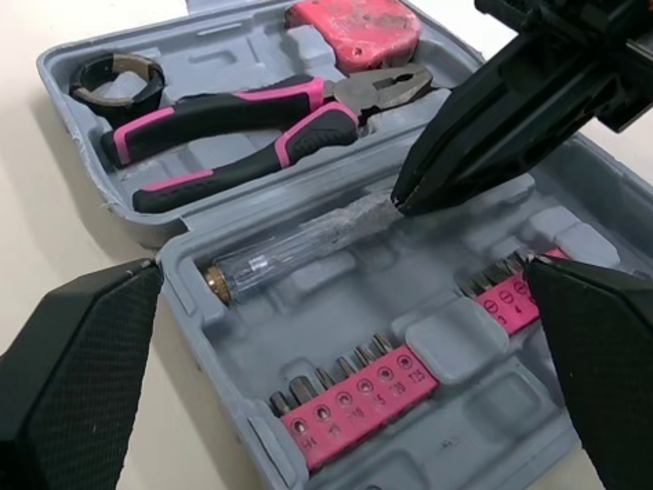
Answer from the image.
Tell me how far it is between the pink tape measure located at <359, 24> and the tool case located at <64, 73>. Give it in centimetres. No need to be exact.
Approximately 14 centimetres.

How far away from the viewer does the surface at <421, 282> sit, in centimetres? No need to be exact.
Approximately 18 centimetres.

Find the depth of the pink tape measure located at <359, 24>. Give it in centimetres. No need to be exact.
Approximately 27 centimetres.

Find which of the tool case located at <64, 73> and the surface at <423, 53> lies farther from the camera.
The surface at <423, 53>.

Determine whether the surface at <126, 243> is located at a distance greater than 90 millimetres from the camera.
Yes.

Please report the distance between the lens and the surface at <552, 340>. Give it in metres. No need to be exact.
Approximately 0.10 metres.

